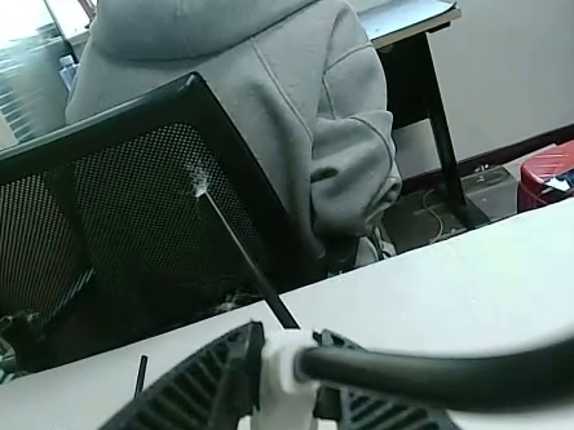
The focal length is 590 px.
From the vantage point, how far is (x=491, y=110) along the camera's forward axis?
62.40 inches

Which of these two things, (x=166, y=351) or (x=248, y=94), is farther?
(x=248, y=94)

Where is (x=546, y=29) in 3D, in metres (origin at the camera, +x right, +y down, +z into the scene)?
(0.657, -0.471, 1.511)

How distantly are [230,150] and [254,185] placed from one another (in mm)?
42

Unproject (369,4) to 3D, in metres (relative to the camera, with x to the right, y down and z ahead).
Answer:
(0.199, -0.509, 1.448)

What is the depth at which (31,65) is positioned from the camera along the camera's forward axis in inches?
53.66

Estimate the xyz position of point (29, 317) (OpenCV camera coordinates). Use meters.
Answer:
(-0.283, 0.113, 0.648)

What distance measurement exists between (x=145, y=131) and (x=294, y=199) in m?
0.18

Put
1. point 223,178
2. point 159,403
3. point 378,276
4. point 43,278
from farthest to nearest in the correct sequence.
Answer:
1. point 43,278
2. point 223,178
3. point 378,276
4. point 159,403

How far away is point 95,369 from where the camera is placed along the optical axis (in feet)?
1.57

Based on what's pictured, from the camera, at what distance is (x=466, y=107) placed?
1575mm

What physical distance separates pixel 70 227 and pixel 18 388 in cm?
15.3

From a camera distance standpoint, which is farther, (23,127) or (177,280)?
(23,127)

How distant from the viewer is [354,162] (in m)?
0.61

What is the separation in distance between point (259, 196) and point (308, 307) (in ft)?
0.46

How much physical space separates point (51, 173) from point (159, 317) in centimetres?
20.5

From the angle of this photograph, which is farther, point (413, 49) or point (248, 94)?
point (413, 49)

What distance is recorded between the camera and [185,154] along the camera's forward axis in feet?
1.67

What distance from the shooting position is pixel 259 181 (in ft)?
1.74

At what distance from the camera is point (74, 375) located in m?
0.48

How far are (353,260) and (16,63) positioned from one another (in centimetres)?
102.5

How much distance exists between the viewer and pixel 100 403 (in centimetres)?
43.4

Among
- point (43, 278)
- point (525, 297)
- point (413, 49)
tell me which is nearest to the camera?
point (525, 297)
